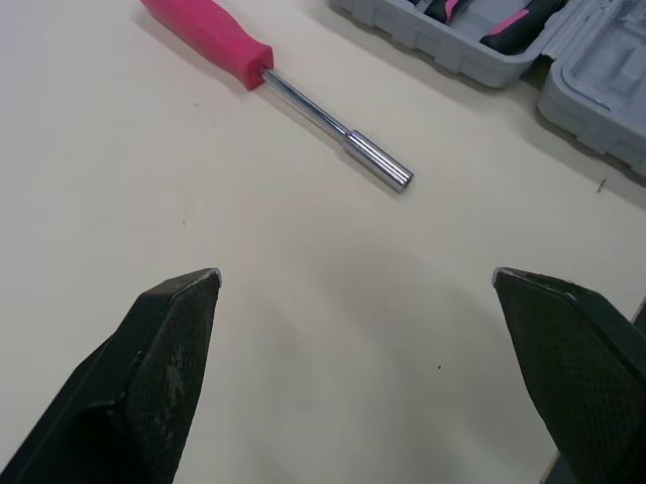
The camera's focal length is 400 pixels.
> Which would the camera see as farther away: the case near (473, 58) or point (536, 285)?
The case near (473, 58)
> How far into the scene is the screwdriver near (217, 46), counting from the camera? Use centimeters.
19.6 cm
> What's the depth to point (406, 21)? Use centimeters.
19.7 cm
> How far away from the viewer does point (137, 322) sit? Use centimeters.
6.6 cm
